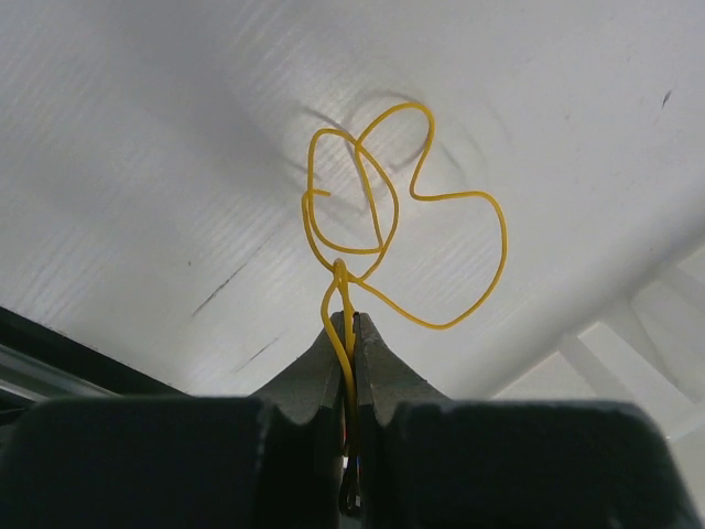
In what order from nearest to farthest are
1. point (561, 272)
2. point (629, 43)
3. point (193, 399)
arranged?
point (193, 399), point (629, 43), point (561, 272)

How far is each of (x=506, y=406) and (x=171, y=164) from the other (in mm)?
162

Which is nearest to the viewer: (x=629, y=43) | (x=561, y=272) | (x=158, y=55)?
(x=158, y=55)

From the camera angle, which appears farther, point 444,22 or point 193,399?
point 444,22

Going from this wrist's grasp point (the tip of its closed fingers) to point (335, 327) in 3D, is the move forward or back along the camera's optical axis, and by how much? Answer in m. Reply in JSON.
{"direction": "back", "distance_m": 0.023}

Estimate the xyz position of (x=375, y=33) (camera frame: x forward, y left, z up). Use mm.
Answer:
(154, -7, 85)

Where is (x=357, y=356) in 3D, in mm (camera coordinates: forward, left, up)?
(102, 0, -20)

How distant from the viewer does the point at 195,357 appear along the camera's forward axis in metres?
0.216

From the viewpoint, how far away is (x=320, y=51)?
154 mm

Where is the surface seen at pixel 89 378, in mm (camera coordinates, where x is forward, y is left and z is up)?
(209, 130, -52)

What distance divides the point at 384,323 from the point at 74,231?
0.148 meters

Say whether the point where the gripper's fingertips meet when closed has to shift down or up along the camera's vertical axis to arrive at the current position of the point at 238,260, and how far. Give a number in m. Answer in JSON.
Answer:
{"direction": "up", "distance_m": 0.022}

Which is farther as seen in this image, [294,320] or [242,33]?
[294,320]

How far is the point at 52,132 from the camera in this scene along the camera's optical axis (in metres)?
0.149

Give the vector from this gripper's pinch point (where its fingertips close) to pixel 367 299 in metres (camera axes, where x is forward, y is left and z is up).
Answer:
(0.070, -0.008, 0.003)

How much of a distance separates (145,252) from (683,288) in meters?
0.285

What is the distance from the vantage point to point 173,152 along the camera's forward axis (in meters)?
0.161

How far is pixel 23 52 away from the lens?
0.445ft

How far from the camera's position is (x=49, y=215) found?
6.44 inches

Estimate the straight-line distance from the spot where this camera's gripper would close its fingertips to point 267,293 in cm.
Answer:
6.8

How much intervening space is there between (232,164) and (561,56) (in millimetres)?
139

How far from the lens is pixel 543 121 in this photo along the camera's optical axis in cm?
18.8

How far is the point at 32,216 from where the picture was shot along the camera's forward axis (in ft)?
0.533

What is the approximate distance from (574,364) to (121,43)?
27.4 centimetres

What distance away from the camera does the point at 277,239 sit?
19.0 cm

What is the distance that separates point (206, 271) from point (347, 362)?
0.116 metres

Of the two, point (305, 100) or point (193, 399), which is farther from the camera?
point (305, 100)
